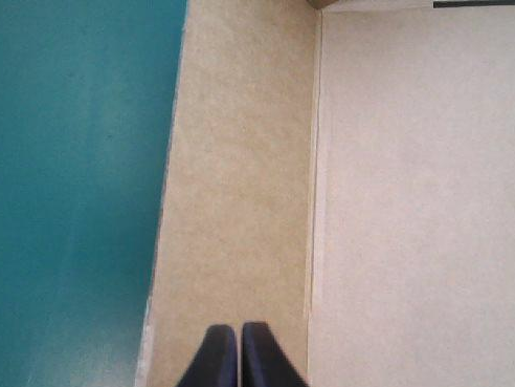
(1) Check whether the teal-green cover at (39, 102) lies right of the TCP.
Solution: No.
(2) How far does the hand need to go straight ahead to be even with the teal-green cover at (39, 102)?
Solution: Approx. 22.4 cm.
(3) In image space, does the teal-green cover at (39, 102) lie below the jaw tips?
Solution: No.
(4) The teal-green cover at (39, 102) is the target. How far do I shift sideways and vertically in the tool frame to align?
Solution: 11.8 cm left, 3.0 cm up.
